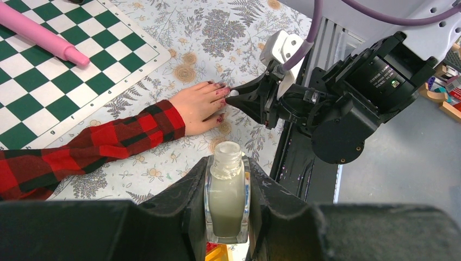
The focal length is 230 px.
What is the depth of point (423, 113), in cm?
64.9
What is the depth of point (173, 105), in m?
0.402
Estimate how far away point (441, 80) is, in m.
0.744
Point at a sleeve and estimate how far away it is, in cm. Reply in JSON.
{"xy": [34, 168], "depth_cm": 30.0}
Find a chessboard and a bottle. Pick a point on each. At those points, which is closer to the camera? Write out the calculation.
Chessboard: pixel (53, 92), depth ≈ 39.5 cm
Bottle: pixel (228, 168), depth ≈ 10.6 cm
Comparison: 10.6 < 39.5
Closer: bottle
